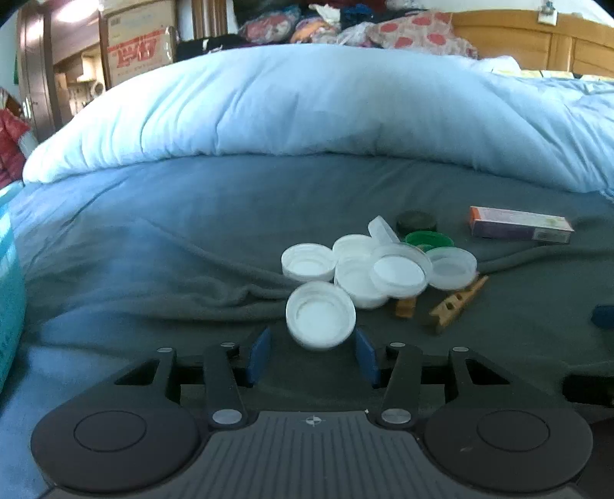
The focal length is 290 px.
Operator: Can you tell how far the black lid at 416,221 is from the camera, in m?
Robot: 0.267 m
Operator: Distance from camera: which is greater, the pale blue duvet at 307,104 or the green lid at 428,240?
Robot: The pale blue duvet
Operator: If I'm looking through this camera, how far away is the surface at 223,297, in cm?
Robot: 18.4 cm
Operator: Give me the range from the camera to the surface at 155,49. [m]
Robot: 1.063 m
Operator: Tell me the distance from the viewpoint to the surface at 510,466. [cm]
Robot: 3.5 cm
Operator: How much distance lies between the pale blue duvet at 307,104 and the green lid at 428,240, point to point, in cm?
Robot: 30.8 cm
